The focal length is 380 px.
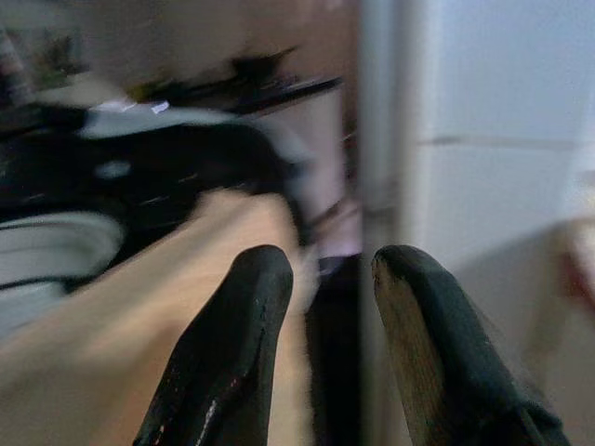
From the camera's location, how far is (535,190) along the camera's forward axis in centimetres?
33.3

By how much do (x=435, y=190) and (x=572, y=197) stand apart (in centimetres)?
11.3

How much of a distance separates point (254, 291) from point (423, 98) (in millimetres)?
312

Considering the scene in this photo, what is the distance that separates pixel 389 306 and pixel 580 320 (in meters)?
0.268

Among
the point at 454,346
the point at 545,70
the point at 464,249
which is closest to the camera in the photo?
the point at 454,346

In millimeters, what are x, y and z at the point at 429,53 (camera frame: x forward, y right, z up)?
(316, 107, 142)

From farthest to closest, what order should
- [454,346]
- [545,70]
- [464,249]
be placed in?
[464,249], [545,70], [454,346]

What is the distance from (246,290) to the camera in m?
0.073

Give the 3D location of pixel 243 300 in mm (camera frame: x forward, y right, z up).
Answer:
(71, -11, -15)

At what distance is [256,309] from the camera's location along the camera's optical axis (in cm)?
6.9

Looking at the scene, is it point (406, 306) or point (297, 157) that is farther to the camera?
point (297, 157)

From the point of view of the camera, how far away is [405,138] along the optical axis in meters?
0.355

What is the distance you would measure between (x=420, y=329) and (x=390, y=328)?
0.024 meters

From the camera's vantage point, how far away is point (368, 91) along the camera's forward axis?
34.2cm

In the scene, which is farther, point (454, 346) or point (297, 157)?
point (297, 157)

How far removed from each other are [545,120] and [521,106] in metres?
0.022

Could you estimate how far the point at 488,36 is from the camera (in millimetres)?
296

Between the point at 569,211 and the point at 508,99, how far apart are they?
4.04 inches

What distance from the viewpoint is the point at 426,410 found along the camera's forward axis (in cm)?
6.7

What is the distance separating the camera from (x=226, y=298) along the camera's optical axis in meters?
0.071

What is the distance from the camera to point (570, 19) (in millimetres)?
270

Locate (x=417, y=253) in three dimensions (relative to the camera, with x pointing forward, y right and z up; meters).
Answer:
(0.087, 0.027, -0.007)

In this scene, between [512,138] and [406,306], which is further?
[512,138]
